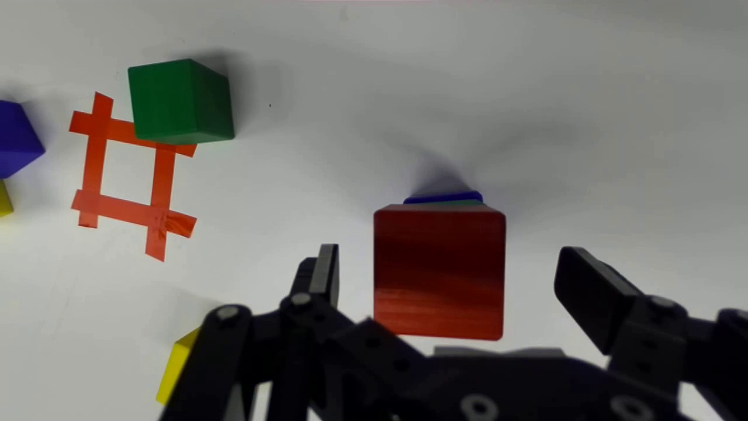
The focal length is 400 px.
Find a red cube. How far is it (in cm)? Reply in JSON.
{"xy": [440, 241], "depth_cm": 15.4}
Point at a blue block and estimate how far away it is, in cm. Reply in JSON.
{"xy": [21, 148], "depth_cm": 33.2}
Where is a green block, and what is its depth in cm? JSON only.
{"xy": [180, 97], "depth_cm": 27.1}
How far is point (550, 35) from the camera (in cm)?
27.9
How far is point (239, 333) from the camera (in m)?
0.099
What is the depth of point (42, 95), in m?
0.346
